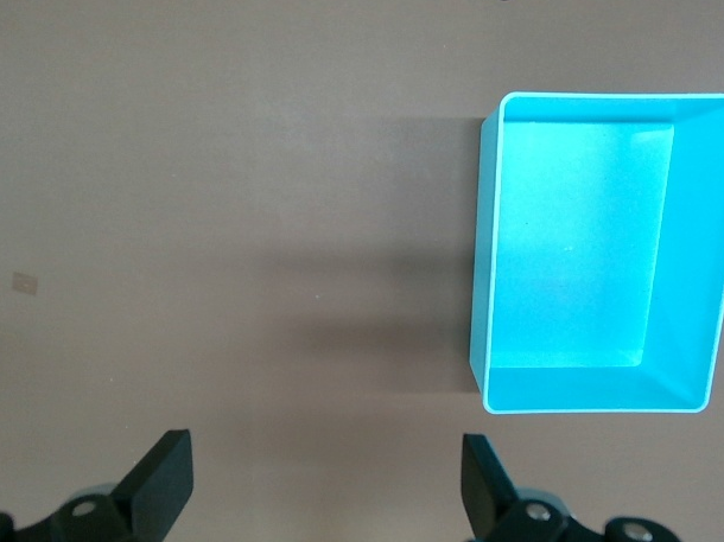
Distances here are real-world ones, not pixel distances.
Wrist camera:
Find the distance between the spot at pixel 309,331 and the spot at pixel 430,159. Tell me briefly.

Best guess: 25.0 cm.

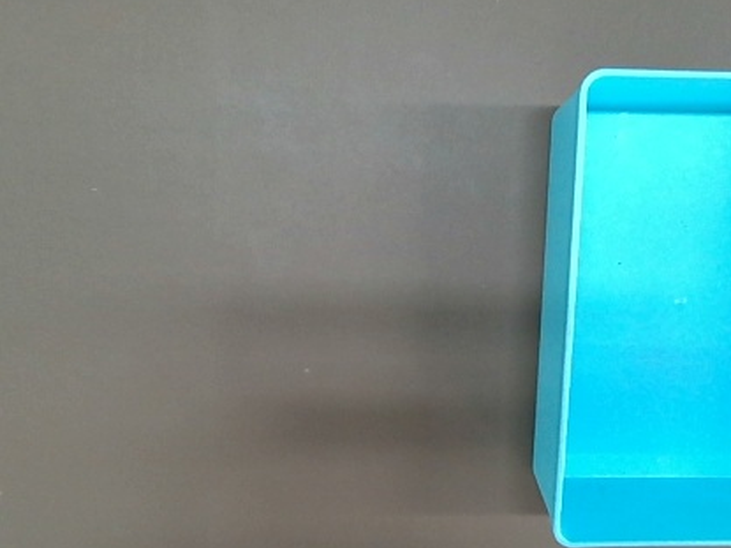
Find the distance between the spot at pixel 488,511 and the spot at pixel 280,346. Tell me briefly.

Best guess: 22.5 cm.

